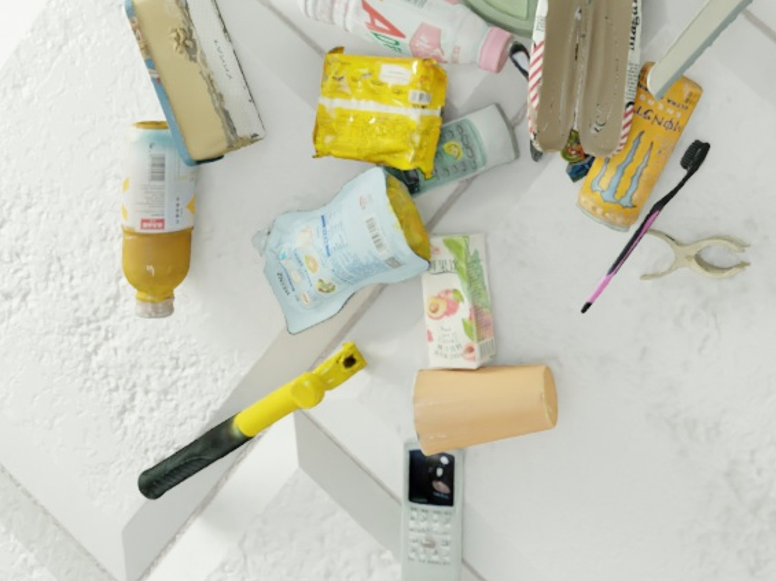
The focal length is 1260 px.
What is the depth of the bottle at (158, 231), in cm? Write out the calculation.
Edges: (162, 121), (153, 318)
Actual span across the view: about 19.1 cm
Apparent span = sqrt((162 - 153)^2 + (318 - 121)^2) = 197 px
Depth = focal length * actual span / apparent span = 1260 * 19.1 / 197 = 122.2 cm
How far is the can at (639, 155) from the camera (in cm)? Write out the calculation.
Edges: (684, 77), (604, 225)
Actual span across the view: about 14.9 cm
Apparent span = sqrt((684 - 604)^2 + (225 - 77)^2) = 168 px
Depth = focal length * actual span / apparent span = 1260 * 14.9 / 168 = 111.8 cm
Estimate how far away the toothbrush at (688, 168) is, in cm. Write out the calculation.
Edges: (701, 139), (583, 313)
Actual span across the view: about 18.7 cm
Apparent span = sqrt((701 - 583)^2 + (313 - 139)^2) = 210 px
Depth = focal length * actual span / apparent span = 1260 * 18.7 / 210 = 112.2 cm
